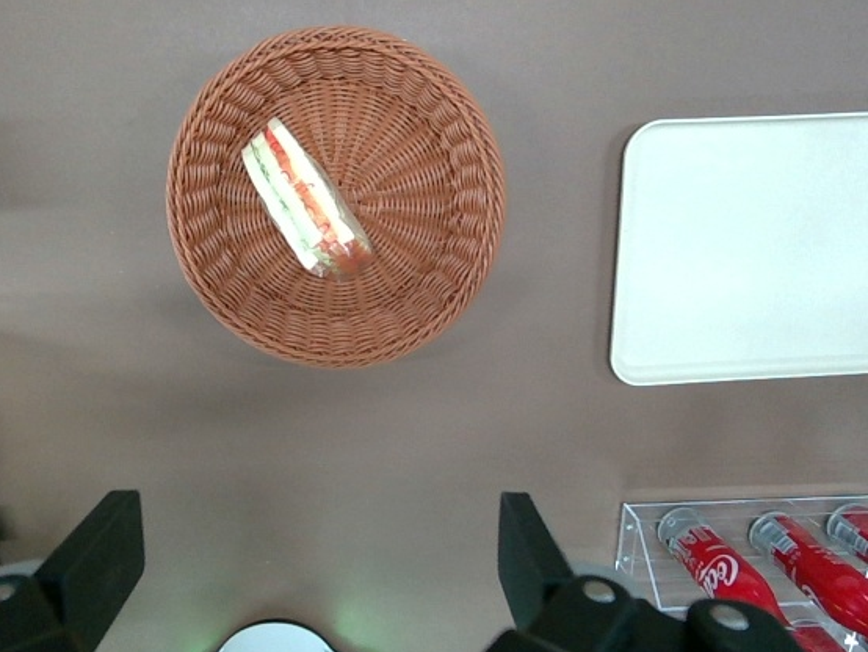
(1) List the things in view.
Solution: In view are a wrapped sandwich, a woven basket, a white tray, a clear container holding red Coca-Cola bottles, part of a white round object and two dark gripper fingers.
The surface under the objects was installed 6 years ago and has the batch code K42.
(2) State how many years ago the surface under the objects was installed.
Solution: The surface was installed 6 years ago.
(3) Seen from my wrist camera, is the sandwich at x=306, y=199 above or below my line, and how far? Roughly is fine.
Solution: Up by 0.08 meters
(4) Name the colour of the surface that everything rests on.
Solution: Greyish brown
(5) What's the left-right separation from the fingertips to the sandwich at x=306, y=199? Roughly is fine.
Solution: Left by 0.04 meters
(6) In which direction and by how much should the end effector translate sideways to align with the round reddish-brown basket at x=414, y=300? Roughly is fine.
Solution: Right by 0.06 meters
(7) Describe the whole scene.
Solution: A wrapped sandwich lies in a round woven basket on a greyish-brown surface, with a white rectangular tray to the right. A clear container of red Coca-Cola bottles sits in the lower right corner, and part of a white round object shows at the bottom edge. Two dark gripper fingers reach in from the bottom.
